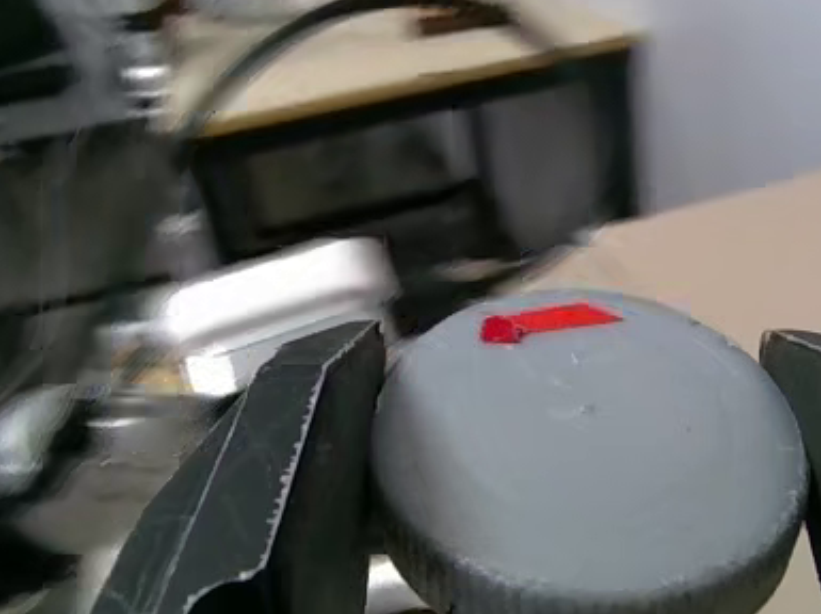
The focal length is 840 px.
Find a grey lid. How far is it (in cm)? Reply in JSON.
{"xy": [589, 489], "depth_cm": 8.1}
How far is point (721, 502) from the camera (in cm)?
8.0
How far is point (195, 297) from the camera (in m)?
0.178
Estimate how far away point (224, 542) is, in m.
0.061
